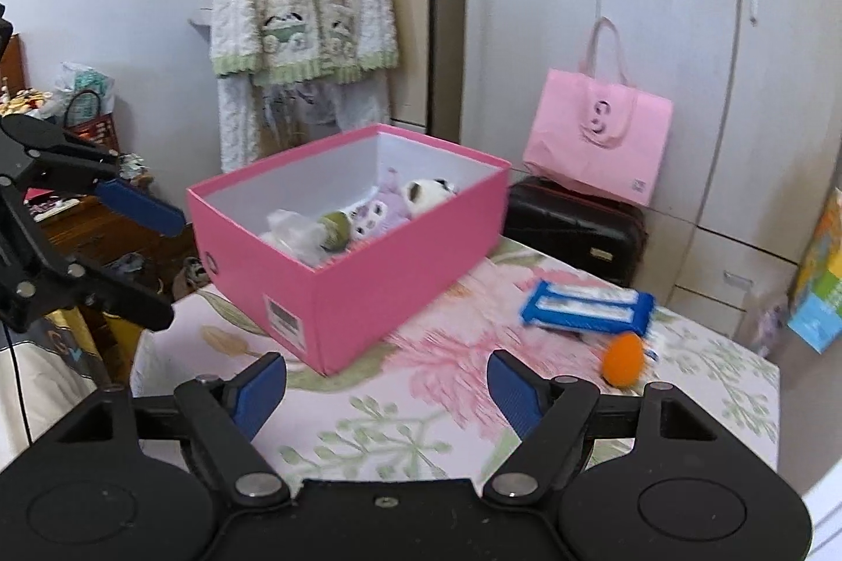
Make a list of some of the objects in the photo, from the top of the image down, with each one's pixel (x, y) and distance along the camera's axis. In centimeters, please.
- clear plastic bag: [72, 78]; 103.1 cm
- pink tote bag: [588, 136]; 87.5 cm
- panda plush toy: [421, 196]; 47.9 cm
- purple plush toy: [388, 210]; 46.4 cm
- green plush toy: [337, 224]; 47.7 cm
- clear plastic bag: [297, 236]; 44.2 cm
- black suitcase: [606, 239]; 85.5 cm
- blue snack package: [611, 310]; 35.9 cm
- pink box: [328, 315]; 31.5 cm
- orange toy: [623, 364]; 31.8 cm

